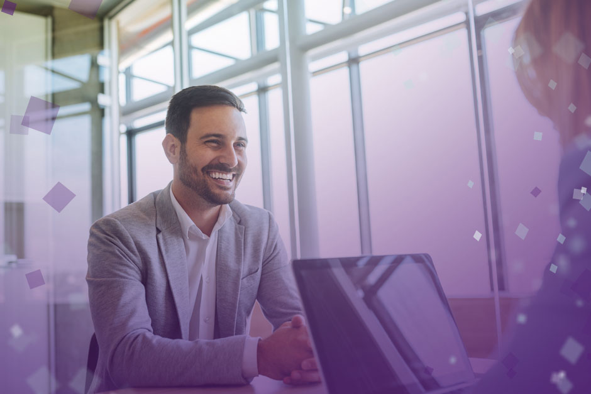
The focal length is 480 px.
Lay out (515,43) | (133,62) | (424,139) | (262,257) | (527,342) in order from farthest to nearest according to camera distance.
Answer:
(133,62), (424,139), (262,257), (515,43), (527,342)

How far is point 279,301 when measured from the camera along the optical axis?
4.95ft

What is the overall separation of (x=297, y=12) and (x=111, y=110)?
188 cm

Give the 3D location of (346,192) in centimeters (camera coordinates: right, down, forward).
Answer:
(41, -4, 380)

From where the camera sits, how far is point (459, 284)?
2908mm

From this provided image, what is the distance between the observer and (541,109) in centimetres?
104

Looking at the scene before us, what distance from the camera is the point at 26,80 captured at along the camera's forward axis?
357cm

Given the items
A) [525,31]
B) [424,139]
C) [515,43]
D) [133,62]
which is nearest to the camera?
[515,43]

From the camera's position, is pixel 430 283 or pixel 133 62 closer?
pixel 430 283

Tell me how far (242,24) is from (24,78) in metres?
1.76

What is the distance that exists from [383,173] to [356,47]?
0.95 m

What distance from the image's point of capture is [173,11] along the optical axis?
3.99 m

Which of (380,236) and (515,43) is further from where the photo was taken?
(380,236)

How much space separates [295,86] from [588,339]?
2.86 metres

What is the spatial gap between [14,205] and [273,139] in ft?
7.65

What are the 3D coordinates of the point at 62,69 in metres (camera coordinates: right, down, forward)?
(-1.86, -1.02, 3.81)

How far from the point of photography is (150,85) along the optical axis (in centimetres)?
426

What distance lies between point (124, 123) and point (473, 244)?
3.17 m

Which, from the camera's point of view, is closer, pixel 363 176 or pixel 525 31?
pixel 525 31

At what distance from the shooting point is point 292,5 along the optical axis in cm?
332

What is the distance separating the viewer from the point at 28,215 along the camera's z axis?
11.4ft

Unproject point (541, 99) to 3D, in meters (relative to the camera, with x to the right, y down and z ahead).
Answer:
(0.51, -0.20, 0.99)

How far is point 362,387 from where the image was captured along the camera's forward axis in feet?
2.21
